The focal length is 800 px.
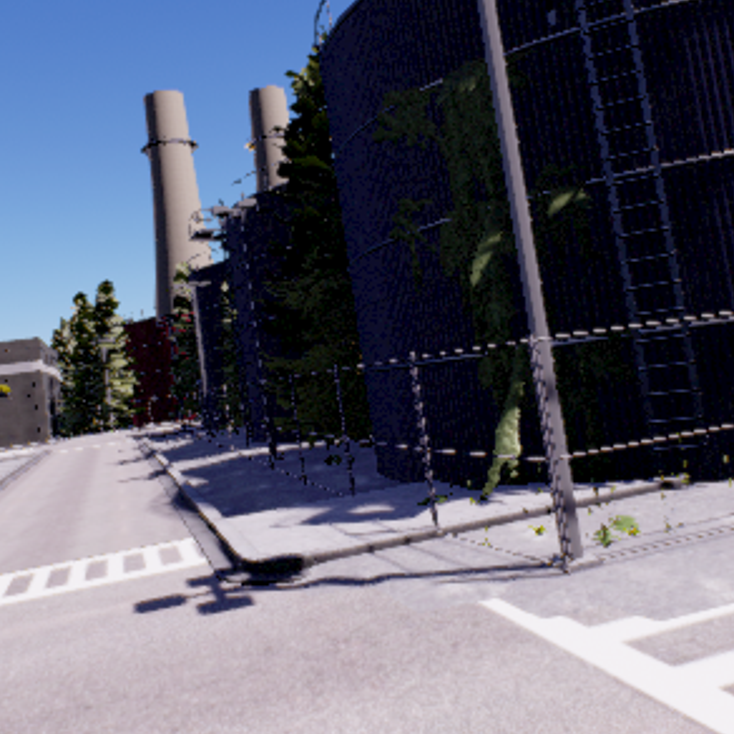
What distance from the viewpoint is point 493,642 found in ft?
29.7

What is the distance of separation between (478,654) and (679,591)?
2.58m

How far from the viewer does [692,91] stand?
598 inches

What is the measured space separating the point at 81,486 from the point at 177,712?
26.7m

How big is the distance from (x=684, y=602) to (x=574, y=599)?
4.06 ft

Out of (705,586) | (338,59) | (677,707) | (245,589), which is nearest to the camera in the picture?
(677,707)

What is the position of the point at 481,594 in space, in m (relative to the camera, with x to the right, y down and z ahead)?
(1.47, 2.90, 10.74)

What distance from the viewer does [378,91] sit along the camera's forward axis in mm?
19392

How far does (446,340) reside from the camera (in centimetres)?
1850

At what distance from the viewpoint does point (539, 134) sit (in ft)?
53.7

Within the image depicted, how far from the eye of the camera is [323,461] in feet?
94.0

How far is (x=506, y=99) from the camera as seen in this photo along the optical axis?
36.5ft

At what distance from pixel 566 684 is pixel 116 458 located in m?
42.2

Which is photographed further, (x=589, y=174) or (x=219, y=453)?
(x=219, y=453)

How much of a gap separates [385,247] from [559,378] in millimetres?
5917

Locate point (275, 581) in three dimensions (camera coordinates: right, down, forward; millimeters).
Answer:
(-1448, 3313, 12893)

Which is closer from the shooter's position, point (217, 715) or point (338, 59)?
point (217, 715)

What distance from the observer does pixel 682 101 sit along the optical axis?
15.2 metres

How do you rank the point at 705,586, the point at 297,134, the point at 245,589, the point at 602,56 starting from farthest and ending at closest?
the point at 297,134, the point at 602,56, the point at 245,589, the point at 705,586

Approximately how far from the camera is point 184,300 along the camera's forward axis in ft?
234

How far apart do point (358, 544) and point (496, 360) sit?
5673mm

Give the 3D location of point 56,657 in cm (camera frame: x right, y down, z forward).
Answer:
(-403, 371, 1067)

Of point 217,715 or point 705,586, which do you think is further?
point 705,586
